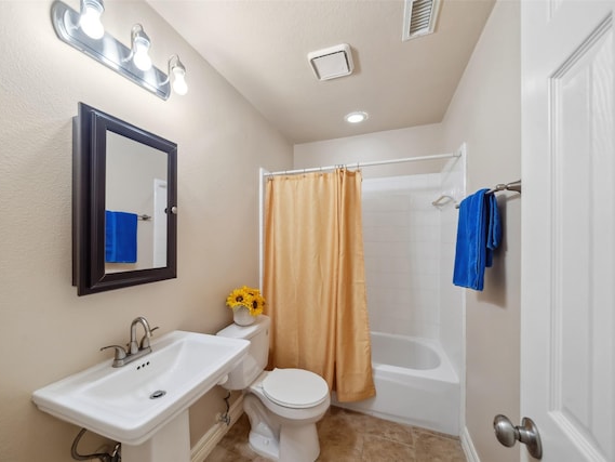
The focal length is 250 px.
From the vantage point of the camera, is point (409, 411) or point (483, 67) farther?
point (409, 411)

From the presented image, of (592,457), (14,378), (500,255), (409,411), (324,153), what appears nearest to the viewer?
(592,457)

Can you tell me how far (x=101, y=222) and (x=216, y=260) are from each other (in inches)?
30.7

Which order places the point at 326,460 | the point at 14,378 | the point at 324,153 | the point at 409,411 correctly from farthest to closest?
the point at 324,153, the point at 409,411, the point at 326,460, the point at 14,378

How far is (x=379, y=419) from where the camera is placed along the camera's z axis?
1878 mm

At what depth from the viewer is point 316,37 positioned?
1.37m

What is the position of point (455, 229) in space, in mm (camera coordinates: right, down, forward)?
(1072, -6, 1913)

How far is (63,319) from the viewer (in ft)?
2.76

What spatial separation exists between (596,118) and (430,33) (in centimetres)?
130

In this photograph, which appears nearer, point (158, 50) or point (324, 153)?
point (158, 50)

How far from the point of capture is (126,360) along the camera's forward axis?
97 cm

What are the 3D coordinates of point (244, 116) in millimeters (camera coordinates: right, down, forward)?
(-485, -875, 1925)

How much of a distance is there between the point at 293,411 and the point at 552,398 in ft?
4.02

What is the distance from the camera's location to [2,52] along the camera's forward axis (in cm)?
71

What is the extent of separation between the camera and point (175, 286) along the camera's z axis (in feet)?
4.29

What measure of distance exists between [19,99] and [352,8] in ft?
4.46

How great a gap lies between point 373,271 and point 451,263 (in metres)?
0.72

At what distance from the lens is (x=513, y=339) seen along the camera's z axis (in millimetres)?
1045

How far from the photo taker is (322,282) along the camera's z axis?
6.45ft

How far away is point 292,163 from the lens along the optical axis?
2.88m

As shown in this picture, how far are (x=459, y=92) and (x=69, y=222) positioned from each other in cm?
229

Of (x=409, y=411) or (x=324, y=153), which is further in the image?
(x=324, y=153)

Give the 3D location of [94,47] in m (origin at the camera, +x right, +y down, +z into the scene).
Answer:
(-0.80, -0.69, 0.92)
